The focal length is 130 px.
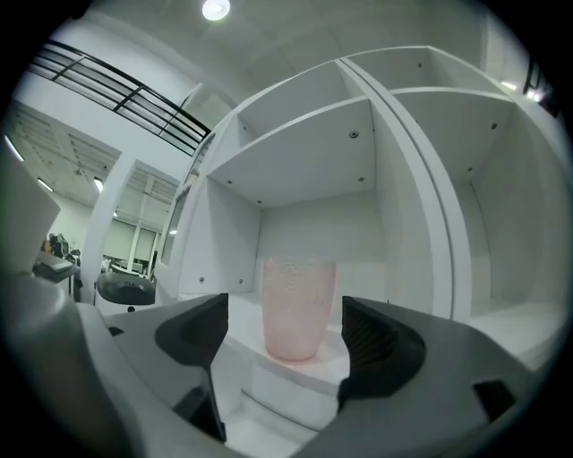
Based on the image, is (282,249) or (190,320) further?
(282,249)

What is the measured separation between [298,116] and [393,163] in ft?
1.491

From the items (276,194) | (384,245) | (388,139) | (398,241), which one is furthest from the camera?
(276,194)

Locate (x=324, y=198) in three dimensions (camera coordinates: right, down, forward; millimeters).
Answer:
(118, -97, 386)

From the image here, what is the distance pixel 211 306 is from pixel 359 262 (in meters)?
0.316

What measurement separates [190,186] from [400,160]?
18.78 inches

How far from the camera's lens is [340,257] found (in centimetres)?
31.8

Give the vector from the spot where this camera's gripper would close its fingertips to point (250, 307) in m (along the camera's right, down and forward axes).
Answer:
(-0.069, 0.115, 0.163)

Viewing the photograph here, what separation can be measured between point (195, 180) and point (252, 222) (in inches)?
8.69

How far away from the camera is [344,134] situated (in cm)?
18.6

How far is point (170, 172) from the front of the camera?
139.6cm

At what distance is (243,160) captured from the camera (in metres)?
0.269

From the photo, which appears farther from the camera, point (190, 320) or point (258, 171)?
point (258, 171)

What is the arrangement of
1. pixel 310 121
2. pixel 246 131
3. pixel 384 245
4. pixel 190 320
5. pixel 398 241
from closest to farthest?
pixel 190 320
pixel 398 241
pixel 310 121
pixel 384 245
pixel 246 131

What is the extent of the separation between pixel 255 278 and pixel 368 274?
0.336 meters

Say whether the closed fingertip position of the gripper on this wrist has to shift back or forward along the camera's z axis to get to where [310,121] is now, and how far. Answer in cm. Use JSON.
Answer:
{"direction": "forward", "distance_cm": 6.7}

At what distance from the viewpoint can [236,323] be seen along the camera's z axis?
0.181 meters

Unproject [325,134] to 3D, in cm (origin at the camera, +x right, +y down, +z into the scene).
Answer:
(6.8, -16.1, 19.3)

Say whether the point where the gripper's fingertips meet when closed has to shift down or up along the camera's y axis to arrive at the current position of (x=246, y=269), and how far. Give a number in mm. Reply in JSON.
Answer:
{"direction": "down", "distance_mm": 73}

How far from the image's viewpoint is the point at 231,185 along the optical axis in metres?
0.365

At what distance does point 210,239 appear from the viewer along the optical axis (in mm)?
326

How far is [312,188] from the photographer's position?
1.153ft

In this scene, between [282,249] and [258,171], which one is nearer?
[258,171]

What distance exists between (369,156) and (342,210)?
0.157 meters

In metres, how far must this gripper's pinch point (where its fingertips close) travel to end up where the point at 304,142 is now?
0.241

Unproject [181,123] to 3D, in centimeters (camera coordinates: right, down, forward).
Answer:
(-173.4, -179.8, 157.1)

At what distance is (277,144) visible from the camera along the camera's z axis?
22.5 centimetres
